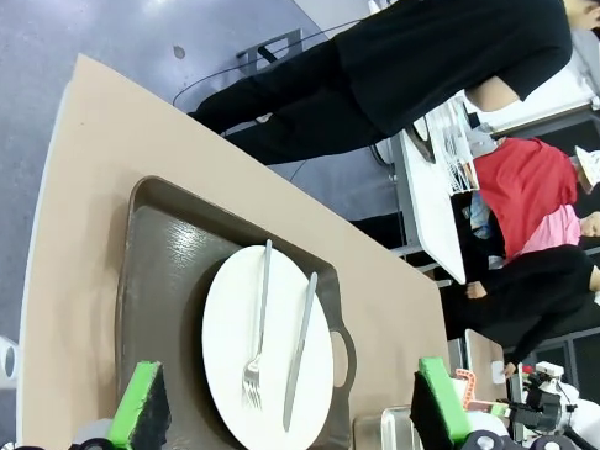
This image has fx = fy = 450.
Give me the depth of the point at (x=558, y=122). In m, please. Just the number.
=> 3.76
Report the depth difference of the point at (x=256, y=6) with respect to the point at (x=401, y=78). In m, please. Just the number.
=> 1.66
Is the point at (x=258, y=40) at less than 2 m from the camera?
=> No
